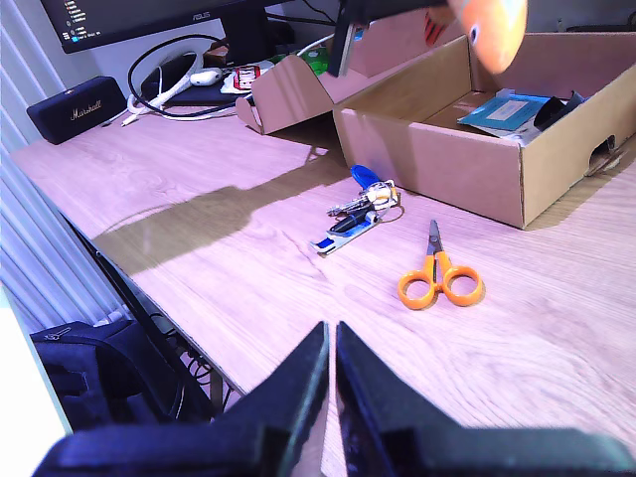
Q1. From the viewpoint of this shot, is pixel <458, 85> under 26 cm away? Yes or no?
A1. no

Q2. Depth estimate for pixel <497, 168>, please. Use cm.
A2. around 31.3 cm

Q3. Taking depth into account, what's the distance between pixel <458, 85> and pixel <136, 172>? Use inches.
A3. around 17.4 in

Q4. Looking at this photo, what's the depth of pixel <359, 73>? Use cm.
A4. around 69.9 cm

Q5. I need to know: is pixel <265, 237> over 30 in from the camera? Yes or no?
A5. no

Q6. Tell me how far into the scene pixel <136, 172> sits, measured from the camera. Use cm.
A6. around 63.9 cm

